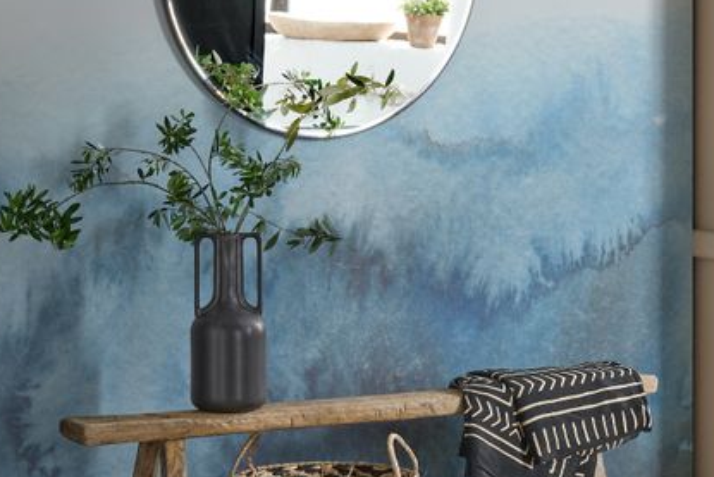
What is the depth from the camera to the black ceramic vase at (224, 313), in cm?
474.6
